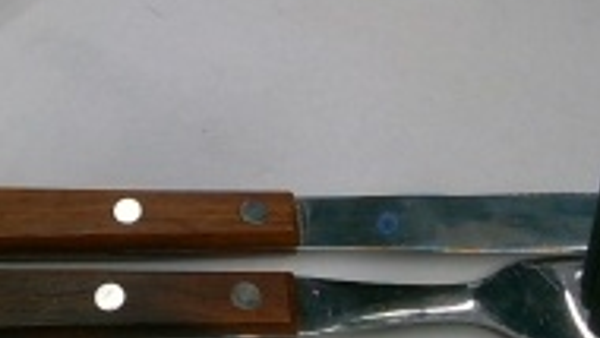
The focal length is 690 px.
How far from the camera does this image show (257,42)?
195 millimetres

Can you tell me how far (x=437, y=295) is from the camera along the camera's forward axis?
15.1cm

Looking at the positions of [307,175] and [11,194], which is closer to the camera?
[11,194]

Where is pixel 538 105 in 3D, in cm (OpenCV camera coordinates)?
(6.4, -1.8, 19.8)

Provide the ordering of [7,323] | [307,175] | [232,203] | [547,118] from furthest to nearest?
[547,118], [307,175], [232,203], [7,323]

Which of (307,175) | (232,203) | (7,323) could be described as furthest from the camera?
(307,175)

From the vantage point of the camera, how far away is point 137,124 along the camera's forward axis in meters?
0.171

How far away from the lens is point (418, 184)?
17.5 cm

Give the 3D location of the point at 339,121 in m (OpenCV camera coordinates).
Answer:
(0.010, -0.013, 0.182)

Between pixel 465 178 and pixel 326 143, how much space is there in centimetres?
3.5

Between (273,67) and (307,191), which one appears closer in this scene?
(307,191)

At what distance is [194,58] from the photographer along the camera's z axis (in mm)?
187

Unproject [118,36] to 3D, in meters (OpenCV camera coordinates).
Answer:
(-0.051, -0.038, 0.187)

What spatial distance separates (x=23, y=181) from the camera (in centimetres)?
15.5

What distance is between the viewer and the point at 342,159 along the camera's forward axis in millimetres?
176

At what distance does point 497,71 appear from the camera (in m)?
0.203

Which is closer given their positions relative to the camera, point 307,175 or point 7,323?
point 7,323

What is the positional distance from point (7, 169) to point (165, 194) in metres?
0.041

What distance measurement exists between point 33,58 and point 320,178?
8.4 cm

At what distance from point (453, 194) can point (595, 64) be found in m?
0.070

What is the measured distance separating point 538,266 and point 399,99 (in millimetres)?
56

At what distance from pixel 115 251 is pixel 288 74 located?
73mm

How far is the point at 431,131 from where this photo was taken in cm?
18.6
